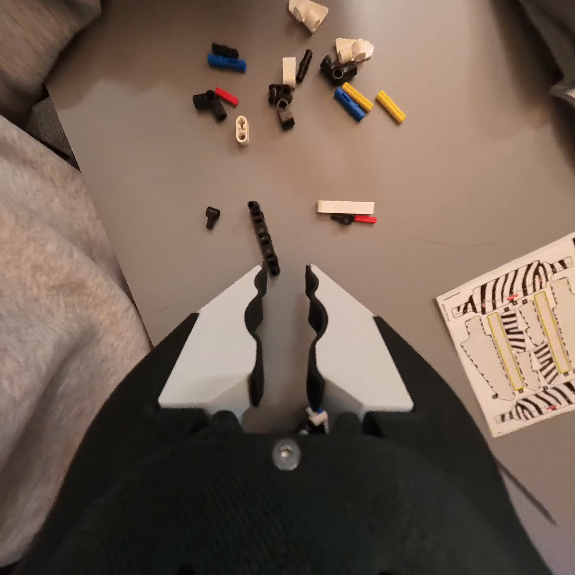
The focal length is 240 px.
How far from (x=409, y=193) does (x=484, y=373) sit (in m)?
0.160

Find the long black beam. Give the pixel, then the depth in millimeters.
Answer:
(263, 237), 177 millimeters

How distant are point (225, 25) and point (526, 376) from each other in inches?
13.32

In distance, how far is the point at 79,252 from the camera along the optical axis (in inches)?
6.89

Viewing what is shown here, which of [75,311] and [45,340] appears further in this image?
[75,311]

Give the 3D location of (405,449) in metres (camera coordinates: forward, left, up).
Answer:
(0.051, -0.025, -0.034)

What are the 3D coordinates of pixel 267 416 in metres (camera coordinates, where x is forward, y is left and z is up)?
(0.218, 0.018, -0.117)

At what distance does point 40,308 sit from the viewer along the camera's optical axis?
0.153 meters

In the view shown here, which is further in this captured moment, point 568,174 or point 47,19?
point 568,174

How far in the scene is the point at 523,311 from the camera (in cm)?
18.6

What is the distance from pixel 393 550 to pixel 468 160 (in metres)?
0.209

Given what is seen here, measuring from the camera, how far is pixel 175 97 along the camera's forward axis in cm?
16.3

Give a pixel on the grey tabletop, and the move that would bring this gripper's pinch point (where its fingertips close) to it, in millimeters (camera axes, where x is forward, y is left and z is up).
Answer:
(404, 174), offset (15, -82, 65)

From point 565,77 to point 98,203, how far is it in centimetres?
31.4

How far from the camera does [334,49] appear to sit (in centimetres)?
15.3

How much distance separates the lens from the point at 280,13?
0.492 ft

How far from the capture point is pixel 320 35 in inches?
5.98

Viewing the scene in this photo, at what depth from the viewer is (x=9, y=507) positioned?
0.470ft

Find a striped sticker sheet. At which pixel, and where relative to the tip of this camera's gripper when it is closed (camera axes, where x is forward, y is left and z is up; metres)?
[517,339], offset (0.039, -0.182, -0.056)

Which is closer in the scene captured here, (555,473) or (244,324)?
(244,324)

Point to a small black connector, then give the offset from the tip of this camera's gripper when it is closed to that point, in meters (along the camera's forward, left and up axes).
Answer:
(212, 216), offset (0.021, 0.054, 0.037)

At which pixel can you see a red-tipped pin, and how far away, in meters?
[357, 219], 0.172 meters
